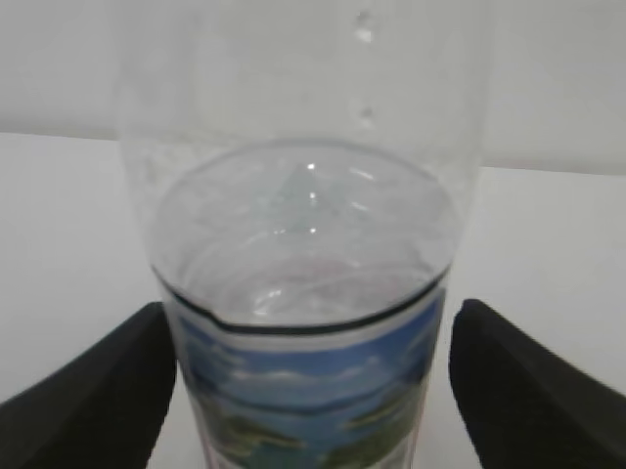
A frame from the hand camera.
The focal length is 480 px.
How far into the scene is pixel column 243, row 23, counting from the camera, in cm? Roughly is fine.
31 centimeters
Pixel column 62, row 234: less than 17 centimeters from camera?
no
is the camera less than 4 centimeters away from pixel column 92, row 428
no
